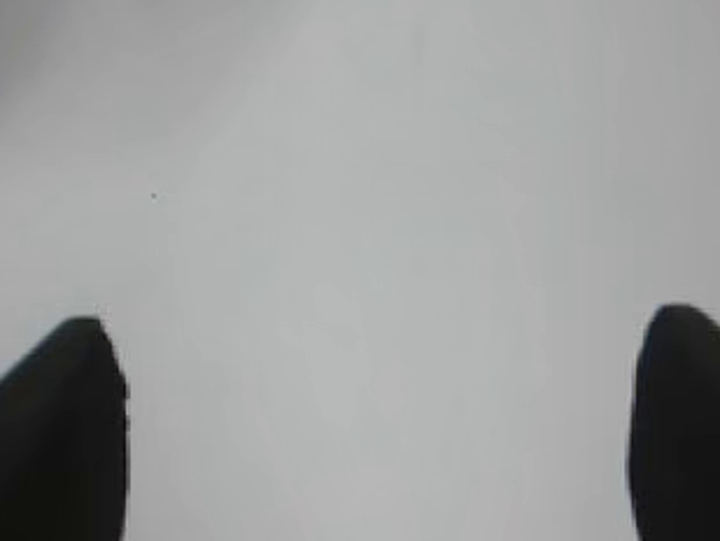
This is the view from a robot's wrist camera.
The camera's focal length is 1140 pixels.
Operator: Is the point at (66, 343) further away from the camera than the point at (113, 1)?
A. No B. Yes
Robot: A
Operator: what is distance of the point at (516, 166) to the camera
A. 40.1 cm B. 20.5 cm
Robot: A
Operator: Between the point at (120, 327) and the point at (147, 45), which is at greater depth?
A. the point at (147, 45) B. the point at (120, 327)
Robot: A
